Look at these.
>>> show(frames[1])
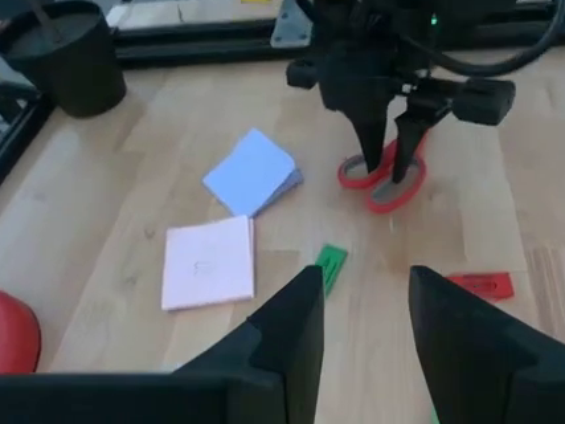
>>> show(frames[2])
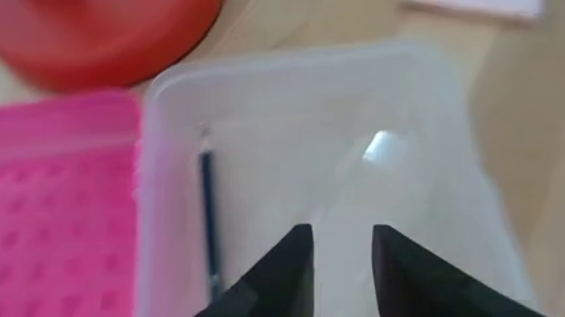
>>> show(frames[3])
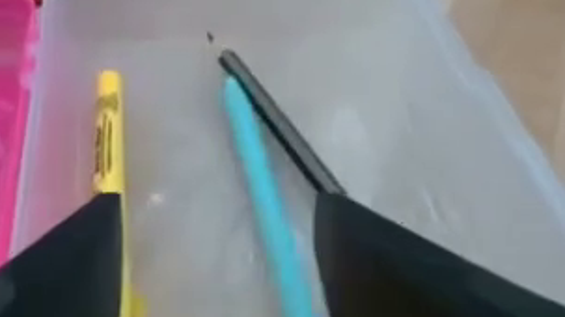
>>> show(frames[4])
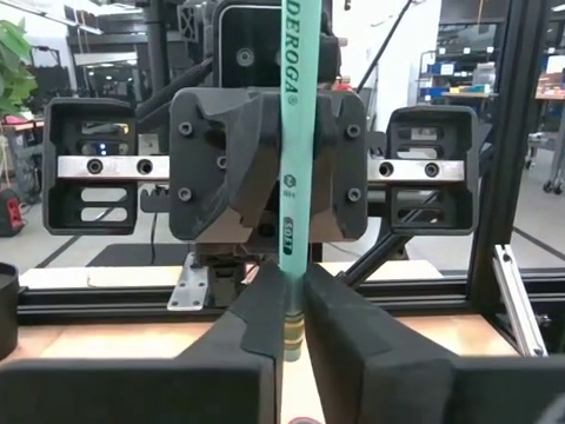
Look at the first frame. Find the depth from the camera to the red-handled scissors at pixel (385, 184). 39.1 centimetres.
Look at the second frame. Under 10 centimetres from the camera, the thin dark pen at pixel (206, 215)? No.
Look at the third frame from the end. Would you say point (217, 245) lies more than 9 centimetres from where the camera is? Yes.
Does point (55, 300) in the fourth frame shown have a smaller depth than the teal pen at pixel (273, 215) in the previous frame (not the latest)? No.
